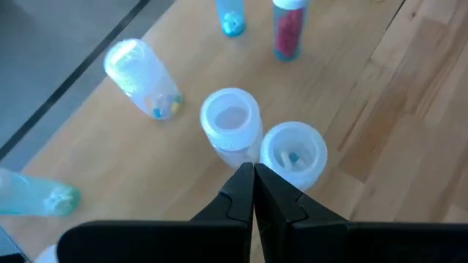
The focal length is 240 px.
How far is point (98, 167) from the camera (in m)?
0.19
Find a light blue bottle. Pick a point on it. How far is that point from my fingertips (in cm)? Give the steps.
Where the fingertips would meet: pixel (257, 174), depth ≈ 11.0 cm
Light blue bottle: pixel (235, 15), depth ≈ 20.2 cm
Forward = object depth − fingertip depth = 20.2 − 11.0 = 9.2 cm
Right of the fingertips ≈ -1.0 cm
Down from the fingertips ≈ -12.0 cm
Straight-line distance = √(forward² + right² + down²) = √(9.2² + (-1.0)² + (-12.0)²) = 15.2 cm
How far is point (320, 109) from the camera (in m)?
0.18
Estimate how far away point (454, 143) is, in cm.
29.3
